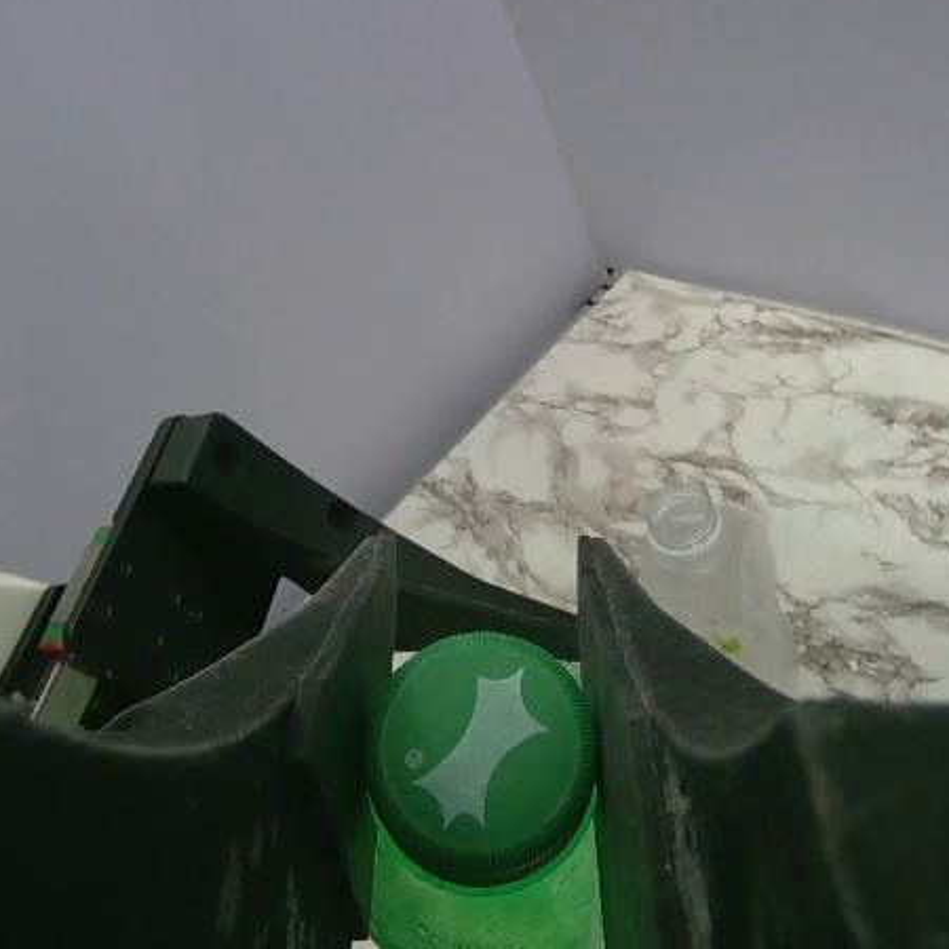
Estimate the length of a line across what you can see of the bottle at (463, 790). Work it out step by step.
Real size: about 2.7 cm
Edge pixels: (370, 790), (593, 790)
Size in pixels = 593 - 370 = 223 px
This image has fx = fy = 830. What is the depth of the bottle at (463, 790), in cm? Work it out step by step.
Depth = focal length * real size / size in pixels = 830 * 2.7 / 223 = 10.0 cm
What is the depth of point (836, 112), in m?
0.657
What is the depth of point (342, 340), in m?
0.798
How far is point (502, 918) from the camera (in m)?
0.105
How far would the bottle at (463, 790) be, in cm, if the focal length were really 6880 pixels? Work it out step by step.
Depth = focal length * real size / size in pixels = 6880 * 2.7 / 223 = 83.3 cm
